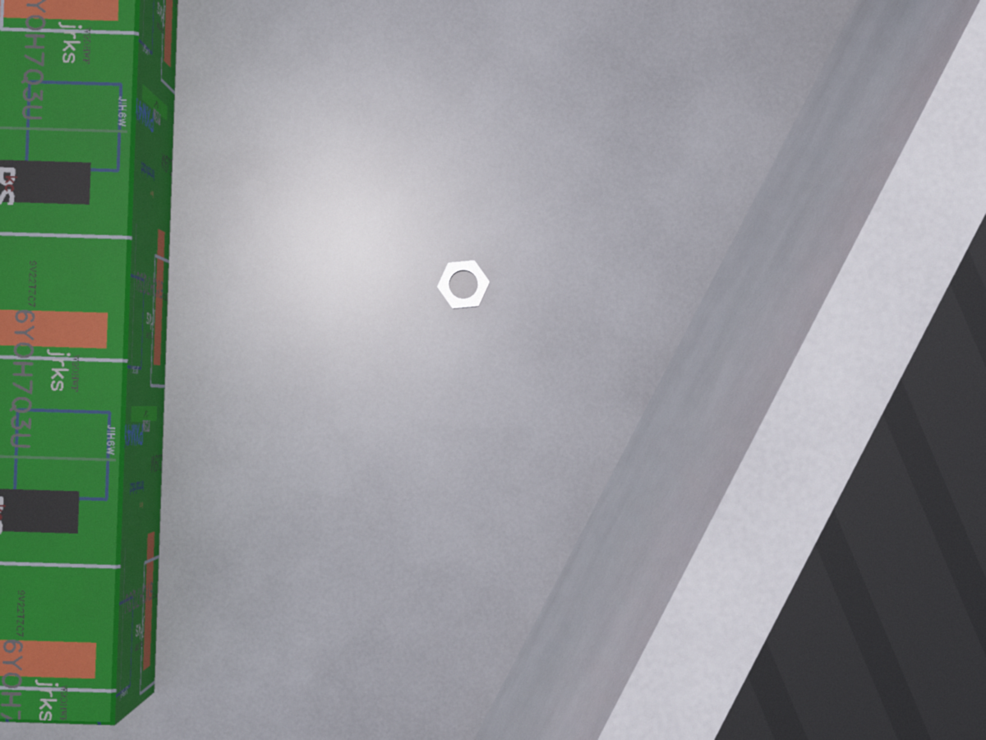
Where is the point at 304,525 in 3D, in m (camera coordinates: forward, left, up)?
(0.371, 0.041, -0.034)

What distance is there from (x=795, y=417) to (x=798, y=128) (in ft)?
0.536

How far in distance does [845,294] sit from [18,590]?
19.1 cm

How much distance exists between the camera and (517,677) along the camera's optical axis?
346 mm

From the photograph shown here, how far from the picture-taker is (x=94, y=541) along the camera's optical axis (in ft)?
1.085

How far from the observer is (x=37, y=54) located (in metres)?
0.333

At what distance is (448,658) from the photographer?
370 mm

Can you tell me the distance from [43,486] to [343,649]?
7.7 cm

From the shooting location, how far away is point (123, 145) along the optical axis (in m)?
0.333

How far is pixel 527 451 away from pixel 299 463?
50 mm

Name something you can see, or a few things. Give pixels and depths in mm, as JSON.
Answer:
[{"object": "nut", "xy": [457, 269], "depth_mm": 367}]

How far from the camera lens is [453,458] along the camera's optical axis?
37.1 cm

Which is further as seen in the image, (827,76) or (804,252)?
(827,76)

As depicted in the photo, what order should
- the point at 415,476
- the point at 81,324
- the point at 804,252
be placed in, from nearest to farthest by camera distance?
1. the point at 804,252
2. the point at 81,324
3. the point at 415,476

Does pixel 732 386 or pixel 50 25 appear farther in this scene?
pixel 50 25

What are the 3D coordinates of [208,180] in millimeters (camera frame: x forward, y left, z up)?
(372, 62, 41)

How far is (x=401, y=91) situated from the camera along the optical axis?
373 millimetres

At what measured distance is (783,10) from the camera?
37.3cm
